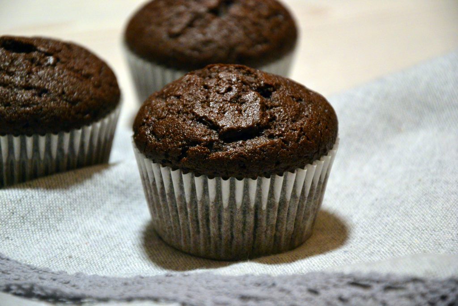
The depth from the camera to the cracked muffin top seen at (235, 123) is 0.267 m.
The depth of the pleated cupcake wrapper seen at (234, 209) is 0.273 m.
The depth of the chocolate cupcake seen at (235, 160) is 0.262 m.
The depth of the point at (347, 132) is 0.353 m.
